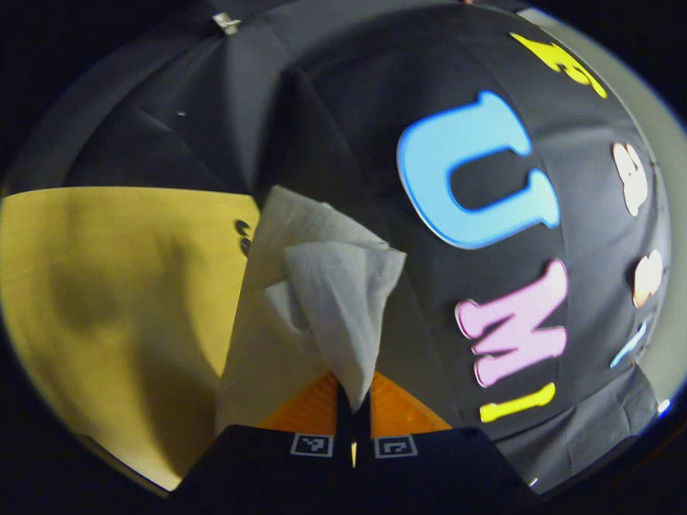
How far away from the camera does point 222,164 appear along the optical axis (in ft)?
1.908

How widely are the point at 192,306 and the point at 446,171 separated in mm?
524

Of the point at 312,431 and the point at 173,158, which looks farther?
the point at 173,158

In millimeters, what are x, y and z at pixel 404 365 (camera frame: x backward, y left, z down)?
(-645, -181, 370)

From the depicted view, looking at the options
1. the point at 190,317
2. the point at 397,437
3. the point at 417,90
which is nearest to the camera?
the point at 397,437

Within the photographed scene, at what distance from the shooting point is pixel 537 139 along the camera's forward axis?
340 millimetres

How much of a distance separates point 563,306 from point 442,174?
481mm

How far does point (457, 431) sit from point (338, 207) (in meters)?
0.538

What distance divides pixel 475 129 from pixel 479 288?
403 millimetres

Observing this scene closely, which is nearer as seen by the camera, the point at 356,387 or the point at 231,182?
the point at 356,387

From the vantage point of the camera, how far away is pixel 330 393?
96 mm

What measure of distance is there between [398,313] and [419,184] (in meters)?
0.357

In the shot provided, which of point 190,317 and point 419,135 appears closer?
point 190,317

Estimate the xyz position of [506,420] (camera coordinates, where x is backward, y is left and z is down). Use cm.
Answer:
(-54.9, -60.2, 69.7)

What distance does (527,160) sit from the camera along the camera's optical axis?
36.5 cm

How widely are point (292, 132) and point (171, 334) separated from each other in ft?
1.798

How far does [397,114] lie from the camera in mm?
426

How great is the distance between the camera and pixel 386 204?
0.504 m

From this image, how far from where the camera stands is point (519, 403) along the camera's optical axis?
1.683 feet

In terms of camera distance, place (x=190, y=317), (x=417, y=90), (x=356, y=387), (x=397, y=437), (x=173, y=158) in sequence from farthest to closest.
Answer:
(x=173, y=158), (x=417, y=90), (x=190, y=317), (x=356, y=387), (x=397, y=437)

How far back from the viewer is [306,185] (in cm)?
57.1

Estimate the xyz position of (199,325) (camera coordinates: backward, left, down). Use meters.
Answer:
(-0.284, 0.202, 0.105)

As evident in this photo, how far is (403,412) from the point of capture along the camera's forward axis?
0.259ft
